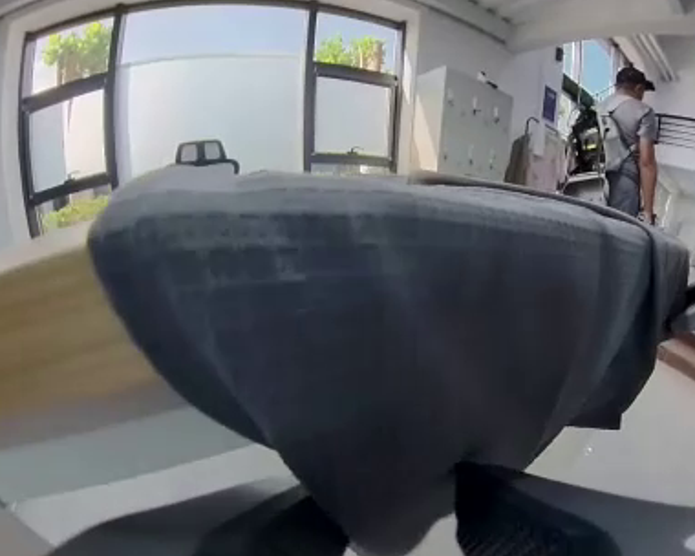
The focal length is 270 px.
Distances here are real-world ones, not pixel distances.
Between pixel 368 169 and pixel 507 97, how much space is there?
1.569m

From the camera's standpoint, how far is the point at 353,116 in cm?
265.4

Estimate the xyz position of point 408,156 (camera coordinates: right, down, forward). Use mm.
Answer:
(566, -1213, 2641)

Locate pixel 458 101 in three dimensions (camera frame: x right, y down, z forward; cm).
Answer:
(87.4, -155.3, 211.9)

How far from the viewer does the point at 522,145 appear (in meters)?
2.798

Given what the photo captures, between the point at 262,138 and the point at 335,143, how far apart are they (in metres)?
0.683

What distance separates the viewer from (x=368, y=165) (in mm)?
2846

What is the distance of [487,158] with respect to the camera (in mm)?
2391

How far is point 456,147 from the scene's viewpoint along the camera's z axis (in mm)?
2247

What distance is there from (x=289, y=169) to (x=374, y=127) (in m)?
0.955

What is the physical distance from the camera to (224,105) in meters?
2.265

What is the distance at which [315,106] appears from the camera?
8.206 ft

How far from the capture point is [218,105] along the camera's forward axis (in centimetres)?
224.7

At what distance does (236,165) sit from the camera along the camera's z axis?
199.2 centimetres

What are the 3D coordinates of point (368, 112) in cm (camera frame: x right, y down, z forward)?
(16.6, -168.6, 268.8)

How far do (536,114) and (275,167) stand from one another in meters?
3.267

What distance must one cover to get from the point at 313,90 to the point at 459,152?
1438 millimetres
